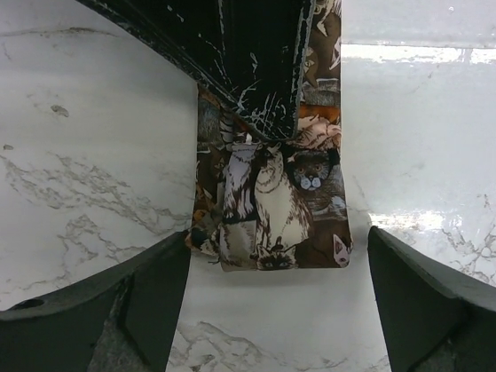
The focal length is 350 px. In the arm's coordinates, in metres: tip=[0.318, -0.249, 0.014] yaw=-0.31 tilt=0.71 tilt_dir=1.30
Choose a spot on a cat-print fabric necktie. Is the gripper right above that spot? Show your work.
Cat-print fabric necktie: at (270, 204)
Spot straight below the gripper: (278, 238)
Offset right in the picture ≈ -0.002 m
Offset up in the picture ≈ 0.018 m
Picture right, in the arm's axes = (cos(yaw), sin(yaw)) = (cos(-0.31), sin(-0.31)) = (0.952, -0.305)
Picture up, in the arm's axes = (-sin(yaw), cos(yaw)) = (0.305, 0.952)
Move = offset right × picture right + offset up × picture up = -0.002 × (0.952, -0.305) + 0.018 × (0.305, 0.952) = (0.004, 0.018) m
Goal = tip + move = (0.318, -0.249) + (0.004, 0.018) = (0.322, -0.231) m
Distance to move = √(0.004² + 0.018²) = 0.018 m
Lined up (within 0.02 m)? 0.018 < 0.02, so yes
